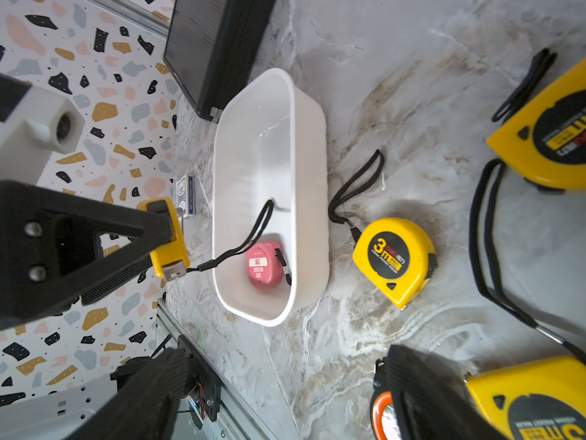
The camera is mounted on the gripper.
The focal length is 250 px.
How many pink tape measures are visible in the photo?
There is one pink tape measure.
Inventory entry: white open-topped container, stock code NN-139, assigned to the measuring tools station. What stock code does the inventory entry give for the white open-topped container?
The stock code given is NN-139.
How far does the loose yellow tapes seen at (393,259) sit from the surface at (40,126), in inches? Answer in a sentence.
The estimated distance from the loose yellow tapes seen at (393,259) to the surface at (40,126) is 10.0 inches.
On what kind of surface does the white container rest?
On a marbled surface.
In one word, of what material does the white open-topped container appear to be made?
Plastic
